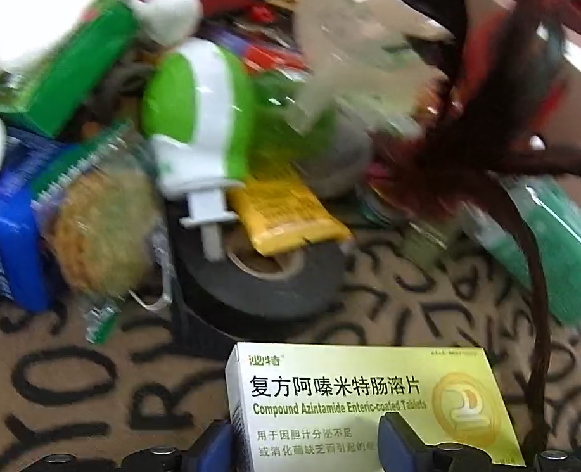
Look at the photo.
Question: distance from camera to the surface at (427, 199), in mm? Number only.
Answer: 254

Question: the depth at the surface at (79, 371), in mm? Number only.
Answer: 163

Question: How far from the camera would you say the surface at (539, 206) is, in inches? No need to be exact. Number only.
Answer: 9

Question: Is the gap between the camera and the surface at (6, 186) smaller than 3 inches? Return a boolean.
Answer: False

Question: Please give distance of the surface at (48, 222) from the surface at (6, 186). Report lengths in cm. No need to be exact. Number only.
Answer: 2

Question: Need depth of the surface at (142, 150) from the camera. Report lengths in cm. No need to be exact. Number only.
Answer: 18

